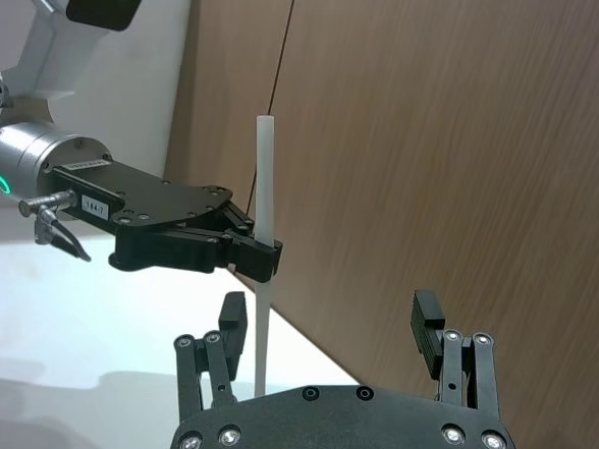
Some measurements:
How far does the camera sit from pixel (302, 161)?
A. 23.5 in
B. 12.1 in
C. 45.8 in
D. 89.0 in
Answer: A
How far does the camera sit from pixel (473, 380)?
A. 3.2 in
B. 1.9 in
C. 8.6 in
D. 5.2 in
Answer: D
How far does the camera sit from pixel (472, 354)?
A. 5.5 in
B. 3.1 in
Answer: A
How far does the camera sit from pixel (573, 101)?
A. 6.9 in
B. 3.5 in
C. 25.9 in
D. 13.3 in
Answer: D
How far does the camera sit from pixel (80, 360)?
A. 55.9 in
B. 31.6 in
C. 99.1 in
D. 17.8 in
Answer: D
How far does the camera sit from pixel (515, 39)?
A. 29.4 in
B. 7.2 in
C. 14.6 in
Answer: C
